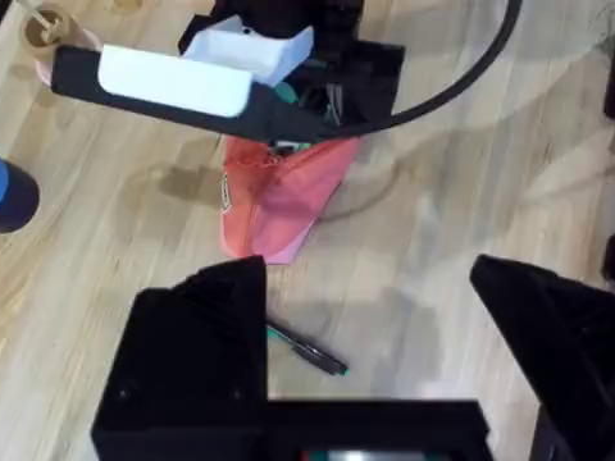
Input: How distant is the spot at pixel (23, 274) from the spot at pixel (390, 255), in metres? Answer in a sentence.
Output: The direct distance between the spot at pixel (390, 255) and the spot at pixel (23, 274) works out to 0.387 metres.
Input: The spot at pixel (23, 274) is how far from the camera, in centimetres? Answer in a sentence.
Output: The estimated depth of the spot at pixel (23, 274) from the camera is 47.4 centimetres.
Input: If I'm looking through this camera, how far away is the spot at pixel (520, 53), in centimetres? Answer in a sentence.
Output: In this image, the depth of the spot at pixel (520, 53) is roughly 53.7 centimetres.
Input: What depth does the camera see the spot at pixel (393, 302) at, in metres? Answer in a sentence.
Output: From the lens, the spot at pixel (393, 302) is about 0.471 metres away.
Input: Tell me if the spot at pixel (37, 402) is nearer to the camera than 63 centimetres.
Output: Yes.
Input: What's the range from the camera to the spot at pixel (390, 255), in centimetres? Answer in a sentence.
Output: The camera is separated from the spot at pixel (390, 255) by 48.2 centimetres.
